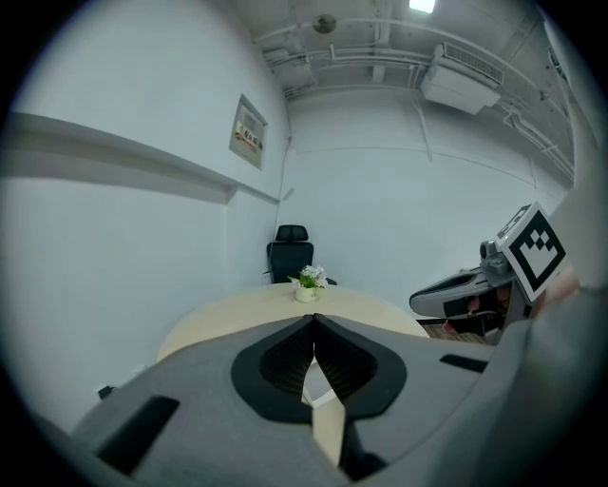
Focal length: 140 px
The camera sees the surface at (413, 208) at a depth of 133.4 cm.
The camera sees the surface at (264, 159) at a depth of 124.2 cm.
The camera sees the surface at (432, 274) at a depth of 128.8 cm.
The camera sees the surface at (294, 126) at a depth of 162.1 cm.
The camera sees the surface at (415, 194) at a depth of 132.2 cm.
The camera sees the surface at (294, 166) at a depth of 163.4 cm.
